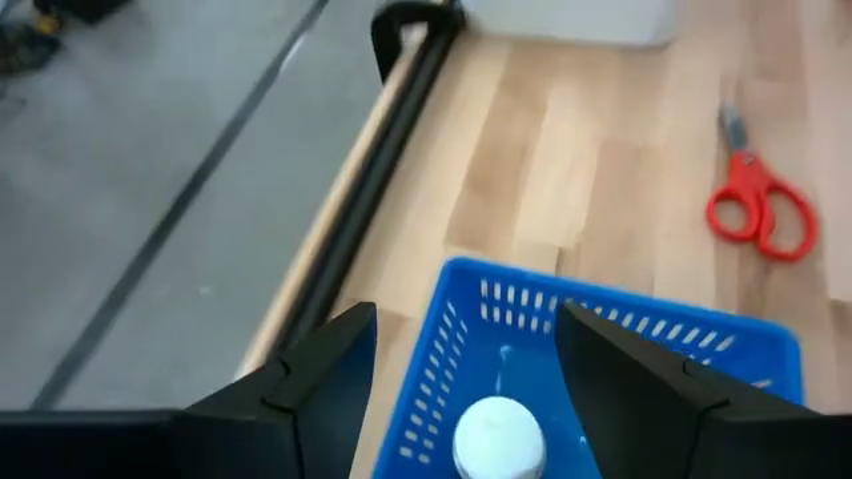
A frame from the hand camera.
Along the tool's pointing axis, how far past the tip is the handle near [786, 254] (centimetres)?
13.3 centimeters.
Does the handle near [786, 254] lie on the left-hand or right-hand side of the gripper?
Right.
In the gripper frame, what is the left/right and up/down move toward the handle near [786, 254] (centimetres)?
19.4 centimeters right / 3.4 centimeters down.
